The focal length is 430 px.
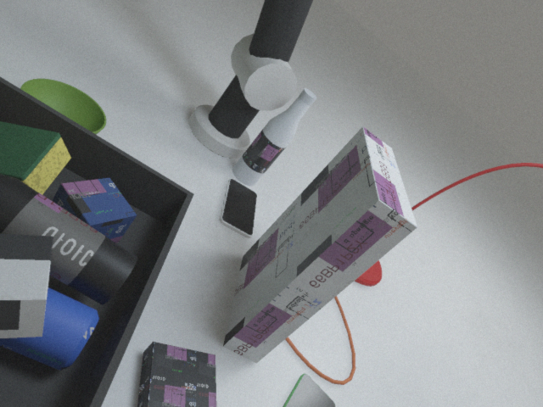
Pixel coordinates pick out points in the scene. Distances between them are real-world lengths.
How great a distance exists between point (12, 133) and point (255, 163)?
0.455 metres

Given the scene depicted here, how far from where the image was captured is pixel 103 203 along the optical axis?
546mm

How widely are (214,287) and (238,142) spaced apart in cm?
39.1

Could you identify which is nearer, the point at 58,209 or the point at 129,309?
the point at 58,209

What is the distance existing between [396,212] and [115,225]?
13.64 inches

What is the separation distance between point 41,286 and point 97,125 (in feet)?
1.340

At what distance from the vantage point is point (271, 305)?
0.532 meters

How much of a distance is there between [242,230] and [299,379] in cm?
27.6

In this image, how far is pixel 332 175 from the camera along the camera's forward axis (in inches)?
23.09

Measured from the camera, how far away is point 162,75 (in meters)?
1.015

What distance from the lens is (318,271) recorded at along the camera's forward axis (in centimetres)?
49.4

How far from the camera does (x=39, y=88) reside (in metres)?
0.675

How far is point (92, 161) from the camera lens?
2.043 feet

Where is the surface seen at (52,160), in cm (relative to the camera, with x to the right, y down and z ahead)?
(-24.9, -4.9, 50.0)

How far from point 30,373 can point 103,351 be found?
0.073m

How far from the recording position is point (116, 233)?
22.54 inches

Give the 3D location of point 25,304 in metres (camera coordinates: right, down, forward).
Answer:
(-0.188, 0.078, 0.338)

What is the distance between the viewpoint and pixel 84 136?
0.602 metres

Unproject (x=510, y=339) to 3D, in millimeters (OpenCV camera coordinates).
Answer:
(692, 395, 1205)
